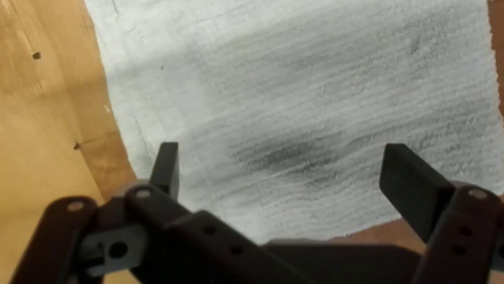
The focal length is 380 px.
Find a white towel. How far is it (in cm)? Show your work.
Position in the image: (292, 26)
Edge pixels: (107, 77), (496, 77)
Apparent size = 496 − 107 = 389 px
Actual size ≈ 21.7 cm
Depth = focal length × actual size ÷ apparent size = 380 × 21.7 ÷ 389 = 21.2 cm
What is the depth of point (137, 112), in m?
0.245
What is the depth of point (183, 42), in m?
0.224
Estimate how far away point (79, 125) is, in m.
0.258
